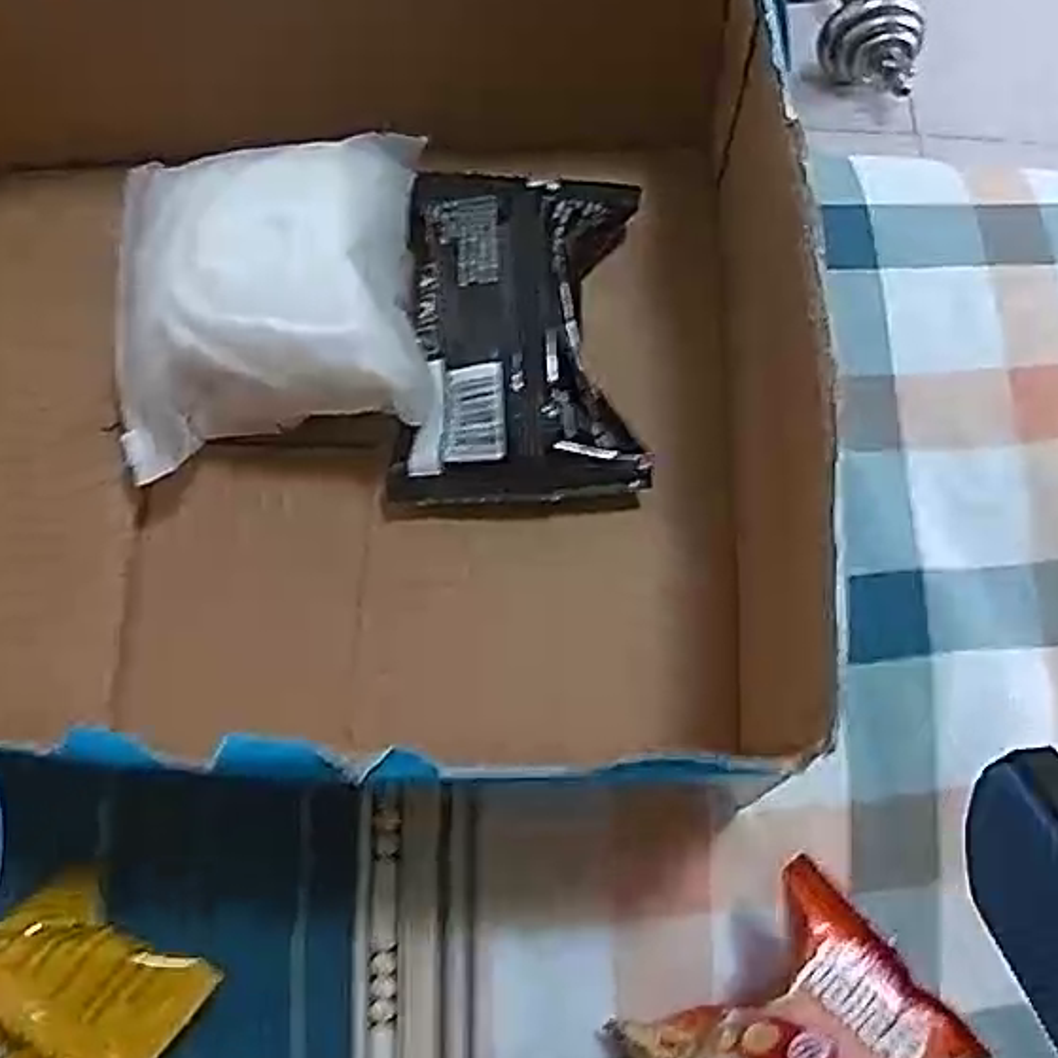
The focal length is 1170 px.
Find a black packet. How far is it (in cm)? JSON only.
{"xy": [525, 347], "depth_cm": 36.6}
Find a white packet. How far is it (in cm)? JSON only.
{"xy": [262, 307], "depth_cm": 35.0}
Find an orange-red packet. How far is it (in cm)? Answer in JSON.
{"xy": [793, 1038], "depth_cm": 28.7}
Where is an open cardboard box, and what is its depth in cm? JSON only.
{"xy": [33, 576], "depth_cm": 37.6}
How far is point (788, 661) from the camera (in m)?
0.287
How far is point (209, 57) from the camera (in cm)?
38.9
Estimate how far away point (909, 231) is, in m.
0.416
